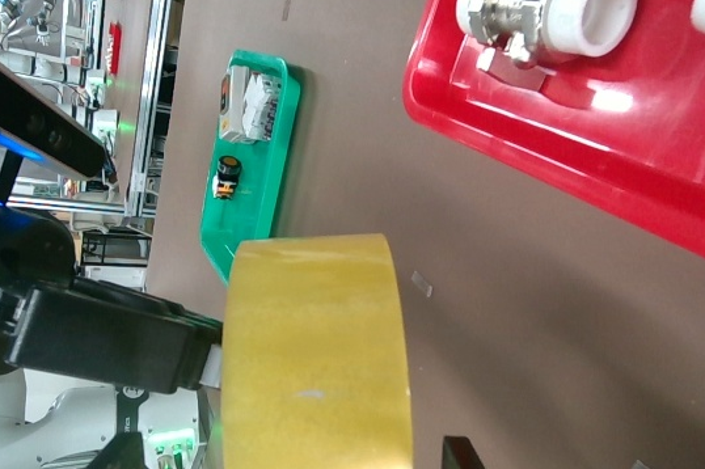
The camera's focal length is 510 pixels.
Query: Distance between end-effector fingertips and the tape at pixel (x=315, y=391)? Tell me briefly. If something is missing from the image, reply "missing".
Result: The distance separating the tape at pixel (x=315, y=391) from the fingertips is 27 mm.
